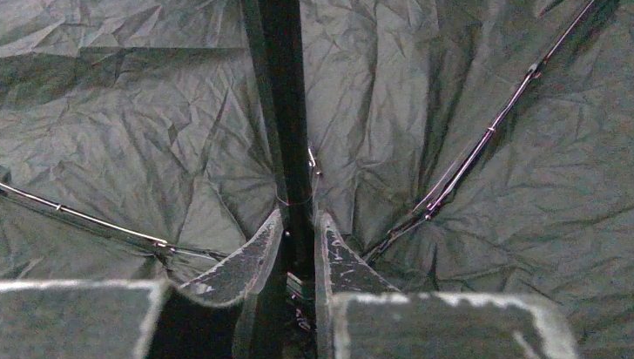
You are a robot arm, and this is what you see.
The point at (205, 96) lies at roughly 0.294 m from the camera.
The estimated depth of the point at (232, 344) from the camera is 0.046 m.
Of the two, the point at (428, 343) and the point at (188, 227), the farther is the point at (188, 227).
The distance separating the point at (232, 344) and the point at (428, 343) is roughly 0.026 m.
The point at (238, 206) is at a depth of 0.256 m.
